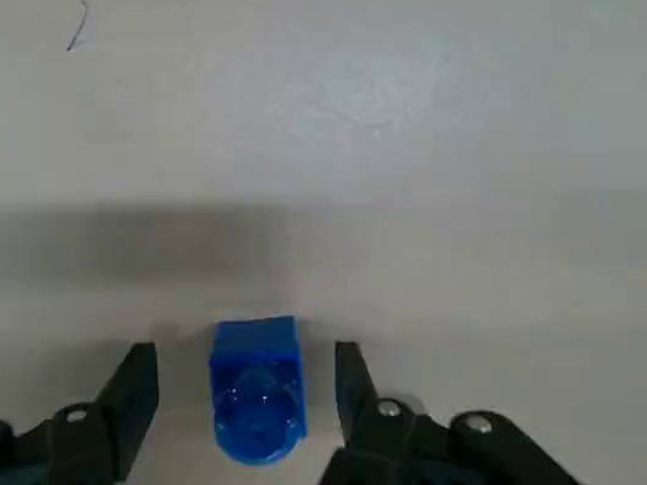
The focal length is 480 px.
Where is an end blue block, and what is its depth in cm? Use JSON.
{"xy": [255, 356], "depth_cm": 14.7}
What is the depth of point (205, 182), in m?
0.185
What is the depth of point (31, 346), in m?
0.187
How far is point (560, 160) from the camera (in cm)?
18.9
